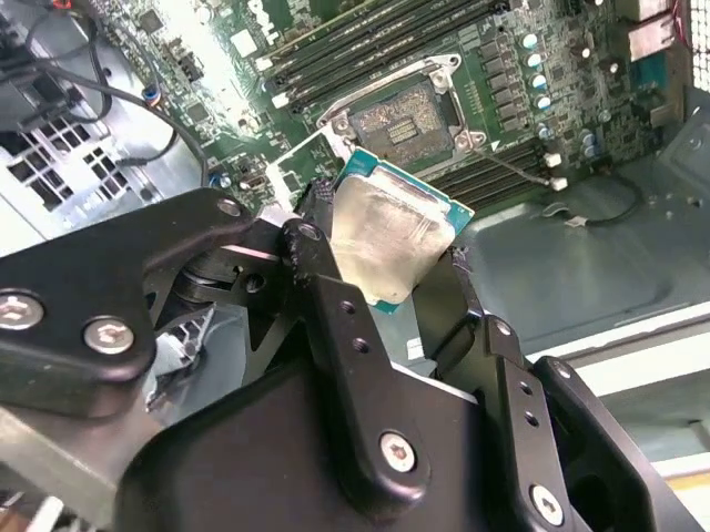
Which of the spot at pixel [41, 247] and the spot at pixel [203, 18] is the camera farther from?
the spot at pixel [203, 18]
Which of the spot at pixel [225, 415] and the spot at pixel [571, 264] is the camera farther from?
the spot at pixel [571, 264]
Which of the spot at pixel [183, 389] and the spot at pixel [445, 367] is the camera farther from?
the spot at pixel [183, 389]
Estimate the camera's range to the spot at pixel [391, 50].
about 0.275 meters
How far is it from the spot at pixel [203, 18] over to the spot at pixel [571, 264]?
about 0.273 meters
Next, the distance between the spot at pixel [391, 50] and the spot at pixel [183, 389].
about 0.289 meters
